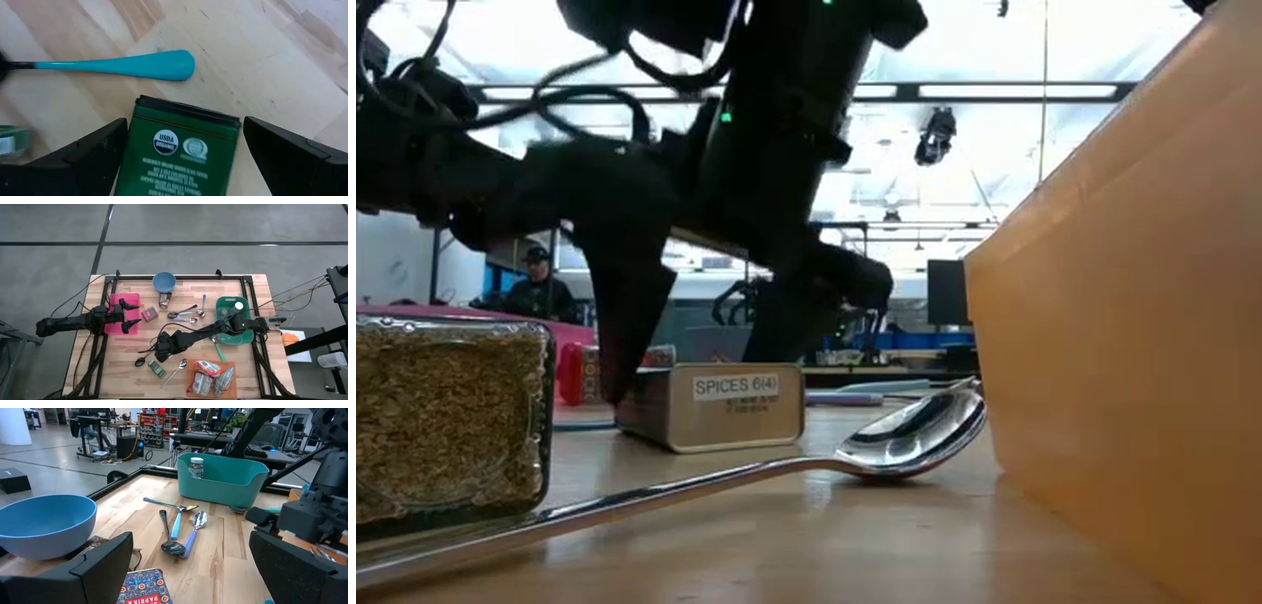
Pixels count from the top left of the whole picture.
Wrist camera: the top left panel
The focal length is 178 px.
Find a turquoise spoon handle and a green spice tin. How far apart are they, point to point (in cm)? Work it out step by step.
Turquoise spoon handle: at (117, 65), depth ≈ 12.4 cm
Green spice tin: at (179, 150), depth ≈ 9.2 cm
Offset in the image plane ≈ 6.5 cm
Depth offset = 12.4 - 9.2 = 3.2 cm
Straight-line distance = sqrt(offset in the image plane^2 + depth offset^2) = sqrt(6.5^2 + 3.2^2) = 7.2 cm
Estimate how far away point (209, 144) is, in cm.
9.1
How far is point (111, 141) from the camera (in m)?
0.084
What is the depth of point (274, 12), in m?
0.121
